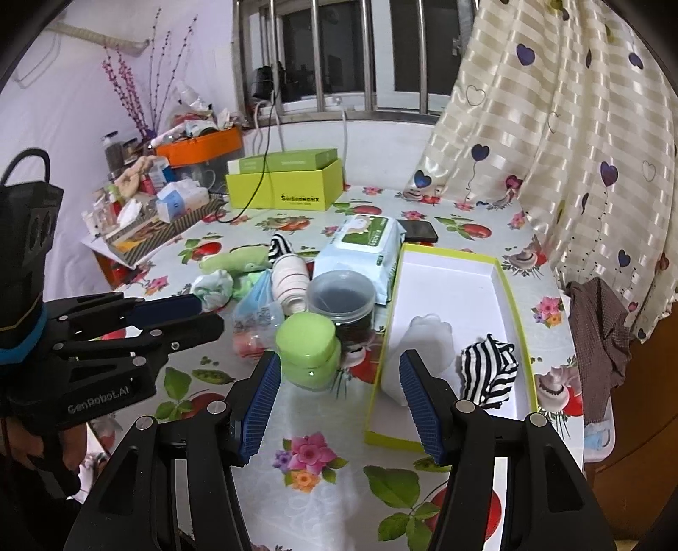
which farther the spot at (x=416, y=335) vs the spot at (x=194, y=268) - The spot at (x=194, y=268).
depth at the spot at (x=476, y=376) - 0.20 meters.
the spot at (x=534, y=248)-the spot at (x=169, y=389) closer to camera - The spot at (x=169, y=389).
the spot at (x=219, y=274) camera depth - 0.32 meters.
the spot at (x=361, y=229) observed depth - 0.35 meters.
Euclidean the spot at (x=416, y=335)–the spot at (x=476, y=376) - 0.07 meters.
